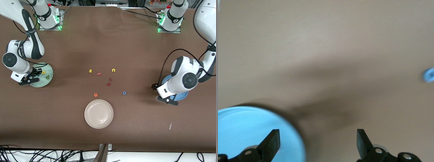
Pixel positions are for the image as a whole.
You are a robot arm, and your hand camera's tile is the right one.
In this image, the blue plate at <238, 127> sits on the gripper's left.
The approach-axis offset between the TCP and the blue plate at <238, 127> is seven centimetres.
